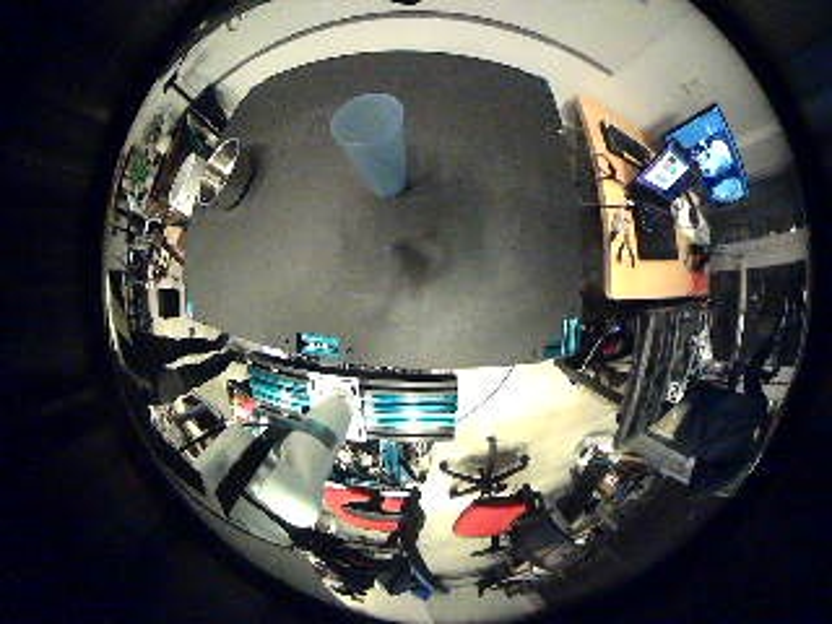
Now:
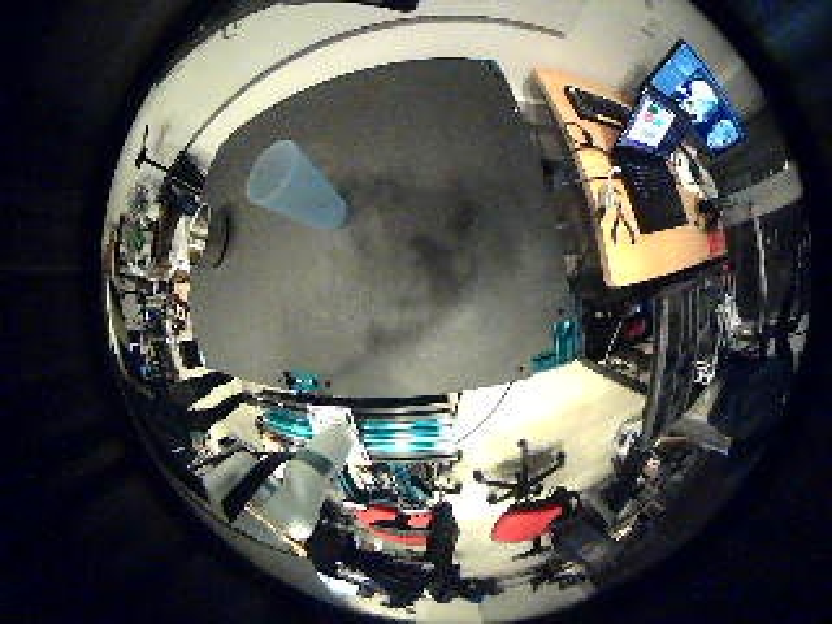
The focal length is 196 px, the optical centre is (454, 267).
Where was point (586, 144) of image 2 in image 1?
[610, 175]
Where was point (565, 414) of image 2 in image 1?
[534, 418]
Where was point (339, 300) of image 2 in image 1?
[372, 267]
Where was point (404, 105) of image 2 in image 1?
[460, 97]
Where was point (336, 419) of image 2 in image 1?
[340, 390]
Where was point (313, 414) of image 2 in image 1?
[312, 383]
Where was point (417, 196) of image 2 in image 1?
[465, 184]
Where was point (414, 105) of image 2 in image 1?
[470, 100]
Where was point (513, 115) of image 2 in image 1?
[557, 136]
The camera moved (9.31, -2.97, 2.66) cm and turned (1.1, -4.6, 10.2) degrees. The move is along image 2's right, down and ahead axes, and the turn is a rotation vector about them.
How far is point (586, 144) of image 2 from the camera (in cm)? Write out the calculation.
Match in image 1: (610, 175)
Lens distortion: too large to triangulate
Estimated depth ≈ 39.4 cm
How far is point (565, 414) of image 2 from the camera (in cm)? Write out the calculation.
Match in image 1: (534, 418)
Lens distortion: too large to triangulate
Estimated depth ≈ 108.7 cm
